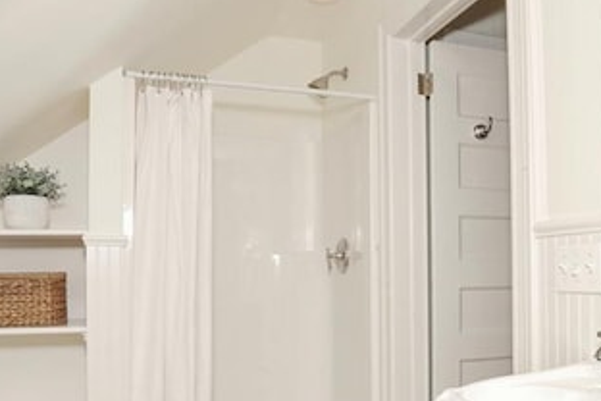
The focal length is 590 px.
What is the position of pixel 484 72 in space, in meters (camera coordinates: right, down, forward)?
(0.79, -0.54, 2.53)

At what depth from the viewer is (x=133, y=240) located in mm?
2156

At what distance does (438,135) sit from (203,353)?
126 centimetres

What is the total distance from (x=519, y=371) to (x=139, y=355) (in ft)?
4.21

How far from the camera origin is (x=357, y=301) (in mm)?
2638

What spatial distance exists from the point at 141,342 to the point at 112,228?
41 cm

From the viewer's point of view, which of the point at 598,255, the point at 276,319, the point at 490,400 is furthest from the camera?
the point at 276,319

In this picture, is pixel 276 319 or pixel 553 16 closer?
pixel 553 16

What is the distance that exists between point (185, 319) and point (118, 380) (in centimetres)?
31

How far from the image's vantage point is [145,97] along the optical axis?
88.9 inches

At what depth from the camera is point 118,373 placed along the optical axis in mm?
2086

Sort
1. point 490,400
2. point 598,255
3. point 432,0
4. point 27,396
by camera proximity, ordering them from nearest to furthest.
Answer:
point 490,400, point 598,255, point 432,0, point 27,396

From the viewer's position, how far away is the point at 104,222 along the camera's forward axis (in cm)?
217

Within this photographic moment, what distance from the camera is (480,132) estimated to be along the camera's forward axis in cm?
247

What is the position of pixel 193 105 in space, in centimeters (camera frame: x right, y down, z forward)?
(-38, -34, 229)

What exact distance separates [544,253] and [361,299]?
1.26m

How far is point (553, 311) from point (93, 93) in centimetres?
171

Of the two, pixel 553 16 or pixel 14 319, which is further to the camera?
pixel 14 319

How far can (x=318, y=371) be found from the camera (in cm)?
293

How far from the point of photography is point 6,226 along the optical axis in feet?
7.60

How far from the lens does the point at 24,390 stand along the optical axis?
96.6 inches

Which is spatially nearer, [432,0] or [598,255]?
[598,255]

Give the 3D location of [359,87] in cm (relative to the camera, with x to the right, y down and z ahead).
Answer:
(28, -49, 271)
